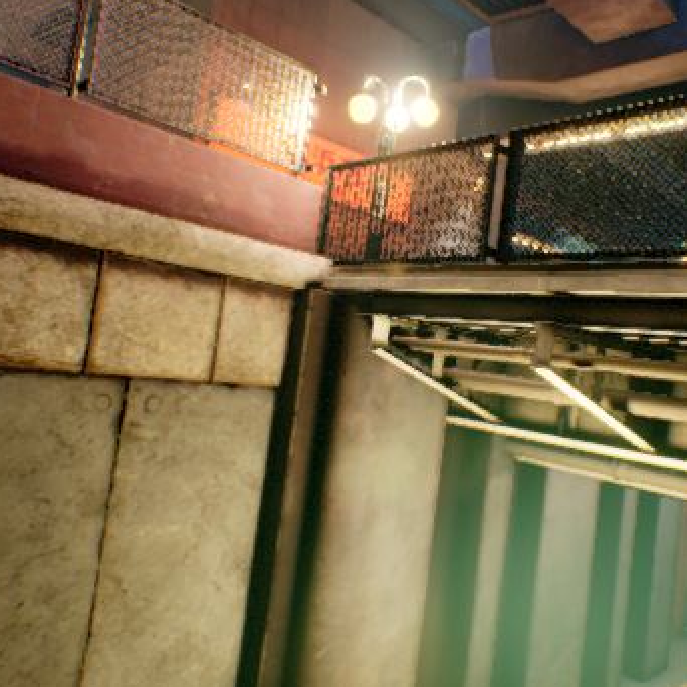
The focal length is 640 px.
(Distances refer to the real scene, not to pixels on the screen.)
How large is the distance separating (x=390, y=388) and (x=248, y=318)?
169 centimetres

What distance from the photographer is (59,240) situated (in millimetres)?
5336

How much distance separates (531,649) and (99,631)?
6052mm

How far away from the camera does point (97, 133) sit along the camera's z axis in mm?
5787

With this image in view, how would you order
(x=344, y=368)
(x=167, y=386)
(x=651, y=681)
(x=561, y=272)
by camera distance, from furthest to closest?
(x=651, y=681)
(x=344, y=368)
(x=167, y=386)
(x=561, y=272)

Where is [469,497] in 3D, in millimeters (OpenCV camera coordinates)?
(1676, 1990, 8397)

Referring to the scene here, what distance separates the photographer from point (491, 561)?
27.5 feet

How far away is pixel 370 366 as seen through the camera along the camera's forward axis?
6821 mm

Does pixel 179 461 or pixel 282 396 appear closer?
pixel 179 461

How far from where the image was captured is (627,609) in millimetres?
11965

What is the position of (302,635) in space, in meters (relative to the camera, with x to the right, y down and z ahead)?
(-0.39, 3.01, 6.87)

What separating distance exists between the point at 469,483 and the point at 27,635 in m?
5.11

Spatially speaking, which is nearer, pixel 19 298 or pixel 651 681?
pixel 19 298

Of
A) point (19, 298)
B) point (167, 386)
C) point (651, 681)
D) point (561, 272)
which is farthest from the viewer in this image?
point (651, 681)

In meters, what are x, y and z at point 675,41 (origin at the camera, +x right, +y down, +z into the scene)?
(7.69, -6.98, 13.91)

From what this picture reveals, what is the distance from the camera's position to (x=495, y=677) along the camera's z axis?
9.25m

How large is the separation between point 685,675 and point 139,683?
423 inches

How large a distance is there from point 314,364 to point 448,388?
149cm

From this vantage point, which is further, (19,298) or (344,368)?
(344,368)

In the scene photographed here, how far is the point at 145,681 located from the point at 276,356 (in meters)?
3.28

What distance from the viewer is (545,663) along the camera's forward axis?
372 inches

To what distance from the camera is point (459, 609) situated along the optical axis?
27.4 ft

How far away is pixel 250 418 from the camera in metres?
6.83
